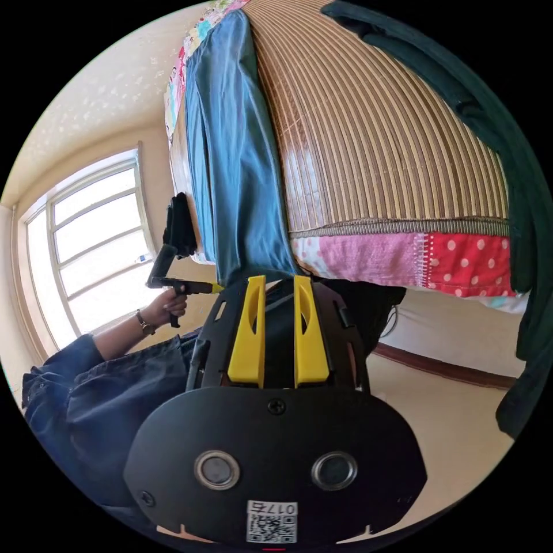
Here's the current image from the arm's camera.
Measured in 3D, the distance from the point at (242, 397) to the point at (359, 411) is 4 cm.
From where the picture was taken, the point at (345, 419) is about 4 cm away.
The camera is separated from the point at (199, 401) by 4 cm.
A string stretched from the point at (345, 419) to the point at (199, 401) would measure 5 cm.
From the lens, the point at (291, 428) is about 4 cm away.
The direct distance between the point at (261, 411) and the point at (329, 411) works out to 2 cm.
The point at (261, 411) lies at roughly 4 cm from the camera.
